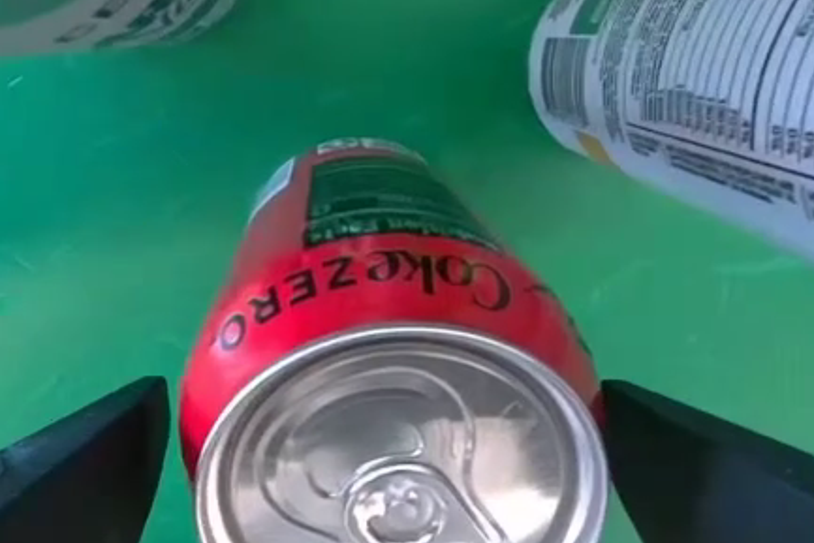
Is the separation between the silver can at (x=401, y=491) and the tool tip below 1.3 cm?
no
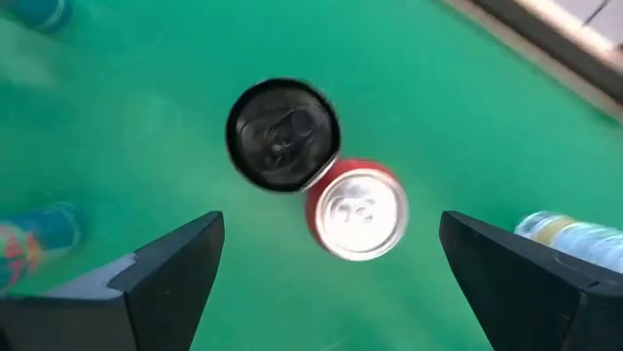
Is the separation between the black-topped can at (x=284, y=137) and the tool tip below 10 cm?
yes
